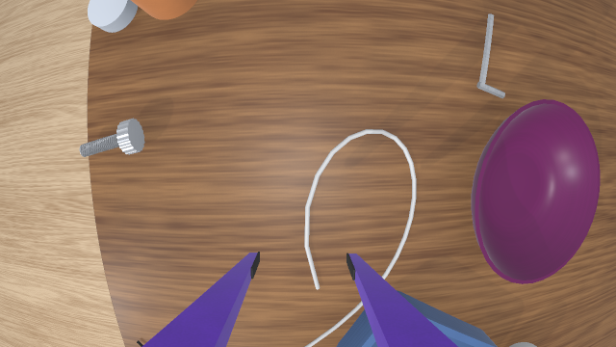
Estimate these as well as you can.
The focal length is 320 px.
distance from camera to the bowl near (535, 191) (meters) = 0.217
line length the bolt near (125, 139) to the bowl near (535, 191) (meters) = 0.315
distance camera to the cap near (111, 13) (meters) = 0.178
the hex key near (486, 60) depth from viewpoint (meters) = 0.202
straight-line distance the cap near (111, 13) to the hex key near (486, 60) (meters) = 0.281
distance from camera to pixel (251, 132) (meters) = 0.209
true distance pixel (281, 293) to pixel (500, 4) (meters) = 0.292
